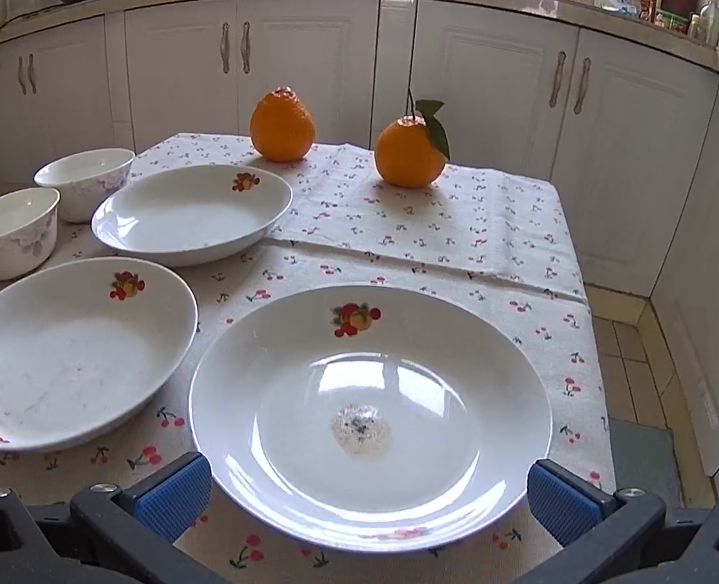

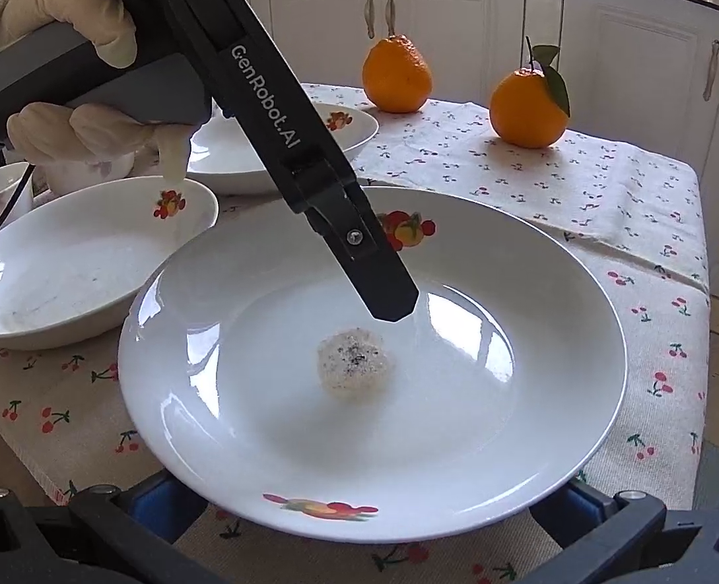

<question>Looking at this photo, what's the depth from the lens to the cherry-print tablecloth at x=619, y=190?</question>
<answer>0.379m</answer>
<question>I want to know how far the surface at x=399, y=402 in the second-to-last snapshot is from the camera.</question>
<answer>0.268m</answer>
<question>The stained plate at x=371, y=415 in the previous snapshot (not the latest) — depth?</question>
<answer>0.260m</answer>
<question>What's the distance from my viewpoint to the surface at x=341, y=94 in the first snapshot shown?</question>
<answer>1.191m</answer>
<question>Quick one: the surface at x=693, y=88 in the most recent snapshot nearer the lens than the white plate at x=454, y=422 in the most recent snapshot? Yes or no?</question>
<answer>no</answer>
